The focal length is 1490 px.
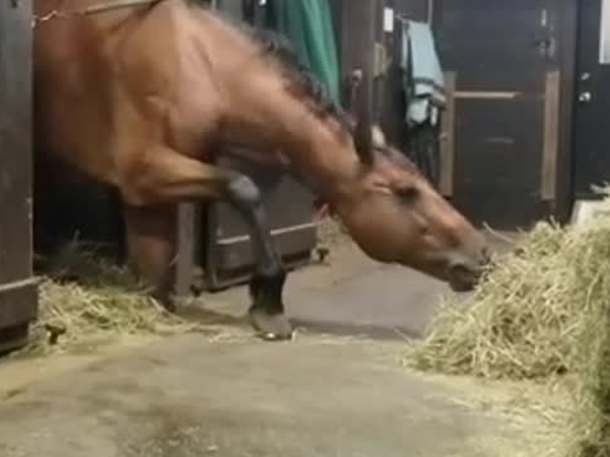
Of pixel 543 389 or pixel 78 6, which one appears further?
pixel 78 6

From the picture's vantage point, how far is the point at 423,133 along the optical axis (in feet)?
28.5

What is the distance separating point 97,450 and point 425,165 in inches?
236

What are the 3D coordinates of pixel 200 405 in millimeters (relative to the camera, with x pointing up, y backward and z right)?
(-403, -3384, -238)

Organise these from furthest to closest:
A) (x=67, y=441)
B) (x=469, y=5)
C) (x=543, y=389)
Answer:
(x=469, y=5)
(x=543, y=389)
(x=67, y=441)

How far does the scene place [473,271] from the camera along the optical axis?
490 centimetres

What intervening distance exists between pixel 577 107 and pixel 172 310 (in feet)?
15.3

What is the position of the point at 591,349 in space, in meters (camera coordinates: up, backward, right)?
(-0.20, -2.48, 0.47)

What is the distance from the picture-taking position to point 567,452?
2.57 meters

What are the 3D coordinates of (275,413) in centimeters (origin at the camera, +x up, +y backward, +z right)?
(-41, -332, -7)

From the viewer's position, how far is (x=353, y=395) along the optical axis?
3578 mm

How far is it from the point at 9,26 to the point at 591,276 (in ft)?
6.74

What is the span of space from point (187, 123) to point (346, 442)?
1947 millimetres

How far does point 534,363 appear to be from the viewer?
151 inches

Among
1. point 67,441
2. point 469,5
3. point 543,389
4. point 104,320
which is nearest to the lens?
point 67,441

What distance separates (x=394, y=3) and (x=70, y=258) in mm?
4086

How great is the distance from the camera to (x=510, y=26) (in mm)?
9117

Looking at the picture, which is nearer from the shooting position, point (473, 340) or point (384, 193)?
point (473, 340)

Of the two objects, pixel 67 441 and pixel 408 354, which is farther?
pixel 408 354

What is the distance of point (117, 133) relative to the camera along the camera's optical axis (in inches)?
189

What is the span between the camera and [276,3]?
6136mm

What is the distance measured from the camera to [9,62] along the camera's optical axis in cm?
397

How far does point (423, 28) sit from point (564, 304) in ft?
17.4
